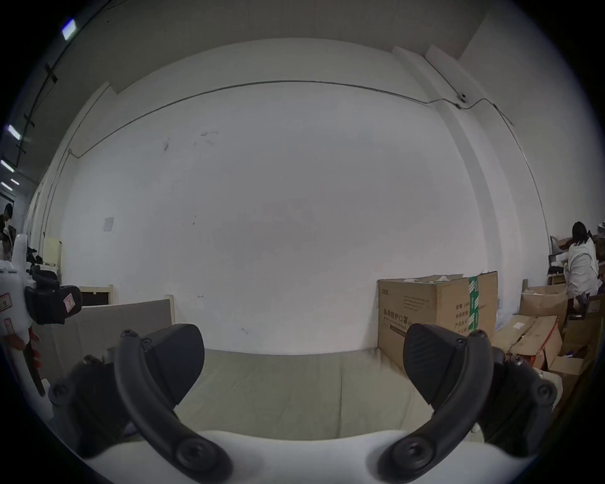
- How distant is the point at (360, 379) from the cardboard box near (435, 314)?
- About 490mm
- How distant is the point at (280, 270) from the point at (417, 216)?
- About 1163mm
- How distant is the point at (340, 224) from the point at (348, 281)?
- About 402mm
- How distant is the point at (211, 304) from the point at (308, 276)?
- About 720mm
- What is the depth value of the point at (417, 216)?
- About 1271mm
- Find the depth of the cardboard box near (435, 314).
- About 562mm
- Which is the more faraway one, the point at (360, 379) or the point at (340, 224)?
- The point at (340, 224)
